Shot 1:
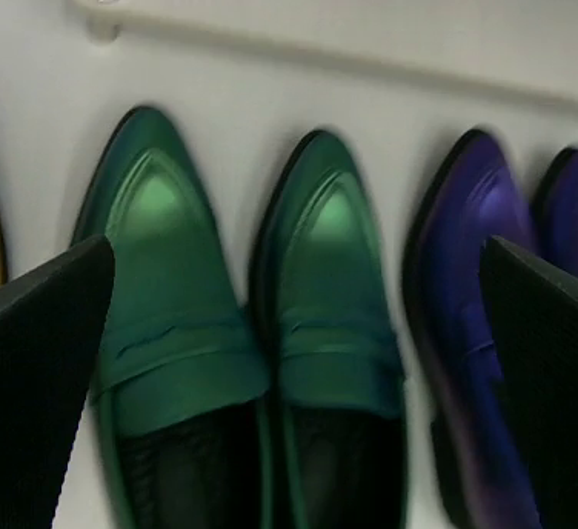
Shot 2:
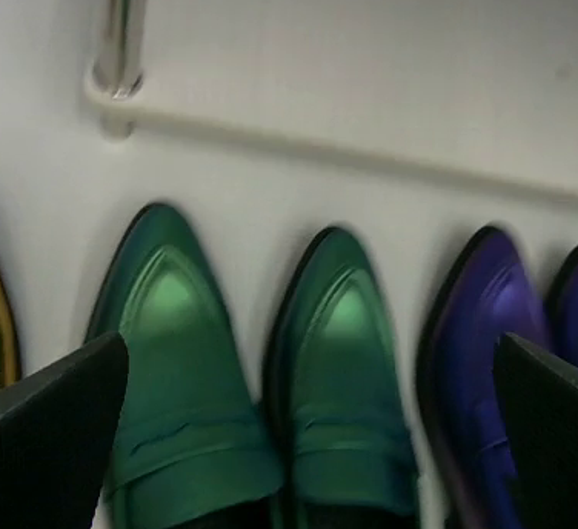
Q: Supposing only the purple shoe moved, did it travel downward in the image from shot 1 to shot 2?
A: yes
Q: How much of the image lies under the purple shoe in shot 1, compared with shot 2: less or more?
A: more
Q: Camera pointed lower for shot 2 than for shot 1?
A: no
